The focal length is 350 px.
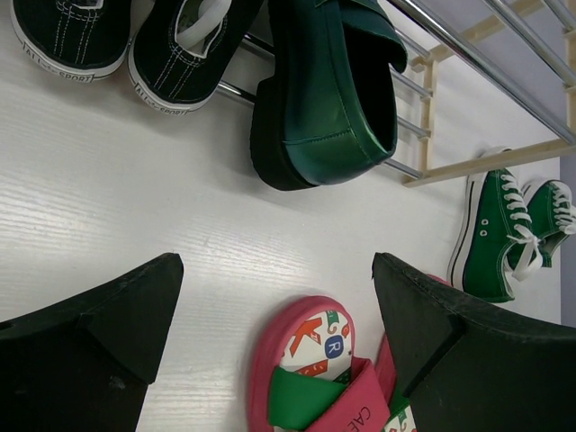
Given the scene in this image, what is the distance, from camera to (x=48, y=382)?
0.069 m

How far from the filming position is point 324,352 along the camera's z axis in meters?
0.330

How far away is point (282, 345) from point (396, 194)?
248 mm

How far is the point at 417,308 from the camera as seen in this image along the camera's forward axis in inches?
3.98

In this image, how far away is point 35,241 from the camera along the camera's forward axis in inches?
9.67

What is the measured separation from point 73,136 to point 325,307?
0.255 m

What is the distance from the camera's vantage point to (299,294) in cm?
35.8

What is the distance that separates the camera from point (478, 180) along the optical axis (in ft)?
1.728

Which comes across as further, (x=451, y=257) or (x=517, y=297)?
(x=517, y=297)

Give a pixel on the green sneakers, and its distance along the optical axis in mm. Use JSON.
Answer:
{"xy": [495, 234], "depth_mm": 472}

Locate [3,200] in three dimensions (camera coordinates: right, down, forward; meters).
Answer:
(-0.197, -0.014, 0.238)

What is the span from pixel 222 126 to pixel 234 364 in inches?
8.59

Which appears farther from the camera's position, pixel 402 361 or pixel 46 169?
pixel 46 169

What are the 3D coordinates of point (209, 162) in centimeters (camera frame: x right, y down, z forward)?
(-7.4, -5.3, 32.0)

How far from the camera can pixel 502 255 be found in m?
0.454

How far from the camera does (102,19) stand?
7.53 inches

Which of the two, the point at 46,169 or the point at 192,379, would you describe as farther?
the point at 192,379

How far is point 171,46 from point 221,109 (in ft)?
0.418
